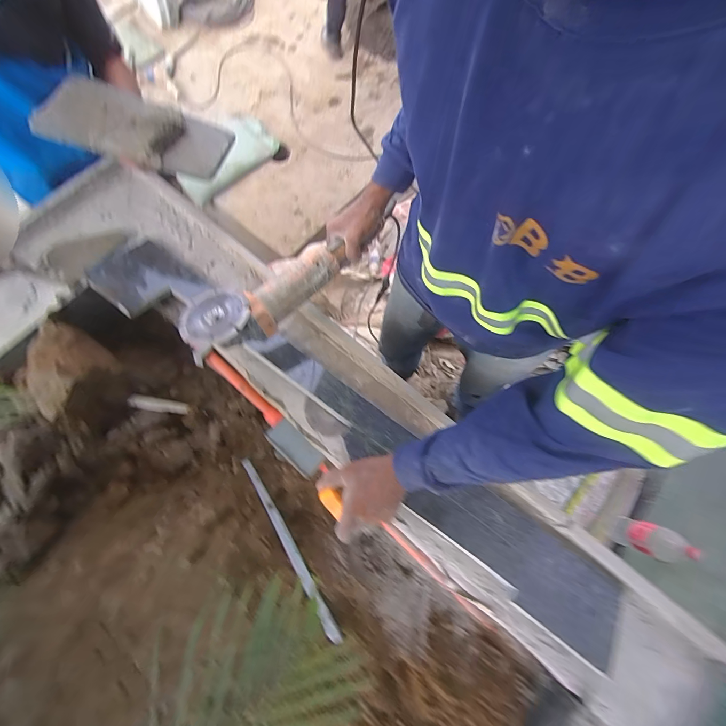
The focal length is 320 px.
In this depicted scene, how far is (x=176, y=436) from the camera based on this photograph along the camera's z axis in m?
0.68

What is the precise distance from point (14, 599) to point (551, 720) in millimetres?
833

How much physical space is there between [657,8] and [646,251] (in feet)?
0.33

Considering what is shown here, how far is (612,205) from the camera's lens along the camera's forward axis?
174 mm

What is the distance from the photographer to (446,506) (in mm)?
534

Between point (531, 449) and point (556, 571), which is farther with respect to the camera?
point (556, 571)

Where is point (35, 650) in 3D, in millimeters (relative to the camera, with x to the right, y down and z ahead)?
(-438, 385, 434)

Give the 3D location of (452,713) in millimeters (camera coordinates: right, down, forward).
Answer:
(149, 583, 541)

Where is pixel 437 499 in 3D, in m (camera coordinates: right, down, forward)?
(0.122, 0.223, 0.532)

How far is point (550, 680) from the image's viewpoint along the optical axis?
56.2 centimetres

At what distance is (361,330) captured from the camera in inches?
55.28

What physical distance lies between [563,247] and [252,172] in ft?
6.83

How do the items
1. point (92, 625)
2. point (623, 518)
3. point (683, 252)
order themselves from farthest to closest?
point (623, 518) > point (92, 625) > point (683, 252)

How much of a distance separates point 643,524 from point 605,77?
4.843 ft

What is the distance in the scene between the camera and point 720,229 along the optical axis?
5.87 inches

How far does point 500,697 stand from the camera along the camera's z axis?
1.801ft

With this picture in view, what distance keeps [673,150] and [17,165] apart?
0.99 meters

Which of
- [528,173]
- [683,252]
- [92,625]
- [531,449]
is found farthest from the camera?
[92,625]

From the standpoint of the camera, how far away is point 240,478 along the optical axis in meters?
0.68

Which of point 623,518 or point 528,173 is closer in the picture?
point 528,173

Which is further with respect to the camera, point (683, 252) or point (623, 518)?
point (623, 518)

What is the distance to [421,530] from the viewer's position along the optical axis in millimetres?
565

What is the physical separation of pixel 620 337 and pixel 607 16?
0.18 m
